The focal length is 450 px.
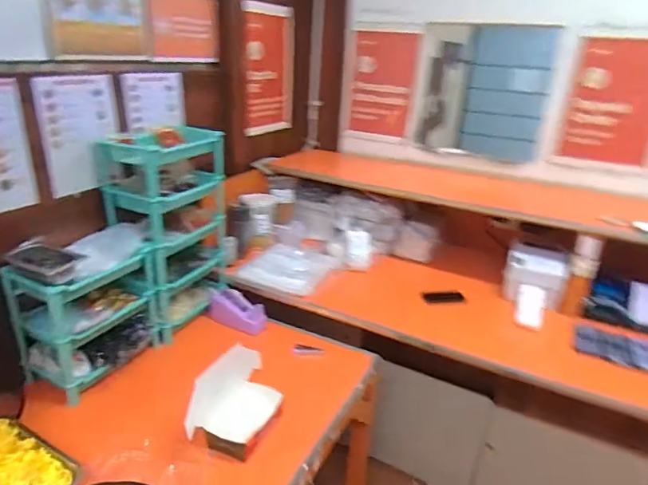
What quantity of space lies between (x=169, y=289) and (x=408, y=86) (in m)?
1.28

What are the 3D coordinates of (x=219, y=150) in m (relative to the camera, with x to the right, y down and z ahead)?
(-0.321, -0.282, 1.387)

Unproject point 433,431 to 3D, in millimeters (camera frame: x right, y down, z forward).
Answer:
(464, 801, 1917)

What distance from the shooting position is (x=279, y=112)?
1932mm

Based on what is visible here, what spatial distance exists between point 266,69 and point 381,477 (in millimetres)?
1813

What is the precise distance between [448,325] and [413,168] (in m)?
0.83

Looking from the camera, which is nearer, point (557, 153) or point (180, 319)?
point (180, 319)

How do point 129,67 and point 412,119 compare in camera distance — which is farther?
point 412,119

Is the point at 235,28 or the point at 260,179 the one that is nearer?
the point at 235,28

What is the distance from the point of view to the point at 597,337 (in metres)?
1.35

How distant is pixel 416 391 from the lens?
193.8cm

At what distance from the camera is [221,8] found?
1.53m

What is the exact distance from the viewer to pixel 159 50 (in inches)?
53.43

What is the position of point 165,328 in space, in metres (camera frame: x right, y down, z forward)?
(-0.465, 0.252, 1.331)

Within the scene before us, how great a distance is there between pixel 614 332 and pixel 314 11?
1.65m

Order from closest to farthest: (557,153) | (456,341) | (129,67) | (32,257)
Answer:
(32,257), (129,67), (456,341), (557,153)

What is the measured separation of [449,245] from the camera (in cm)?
179.8

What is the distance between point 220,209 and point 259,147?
1.522ft

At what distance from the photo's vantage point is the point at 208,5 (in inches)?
58.31

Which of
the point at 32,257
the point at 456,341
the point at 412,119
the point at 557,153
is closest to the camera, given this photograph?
the point at 32,257

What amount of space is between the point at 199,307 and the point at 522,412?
1.23 meters

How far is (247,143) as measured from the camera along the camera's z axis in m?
1.79

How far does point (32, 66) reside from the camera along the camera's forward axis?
104.6cm
